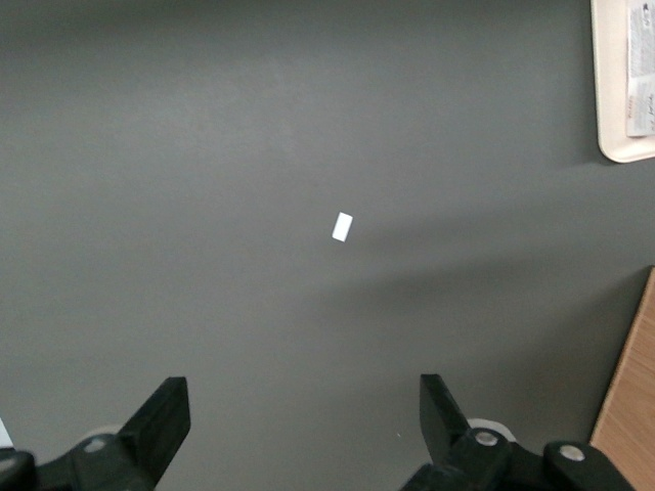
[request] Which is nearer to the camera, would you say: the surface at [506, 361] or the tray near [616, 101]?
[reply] The tray near [616, 101].
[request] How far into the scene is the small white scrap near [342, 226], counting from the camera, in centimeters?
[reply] 55.9 cm.
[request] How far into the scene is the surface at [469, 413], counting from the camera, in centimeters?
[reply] 63.0 cm.
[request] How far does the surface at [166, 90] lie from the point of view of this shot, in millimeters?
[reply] 517 mm.
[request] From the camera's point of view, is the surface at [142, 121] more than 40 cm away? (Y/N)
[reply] Y.
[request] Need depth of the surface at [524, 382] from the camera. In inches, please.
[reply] 24.2 in.
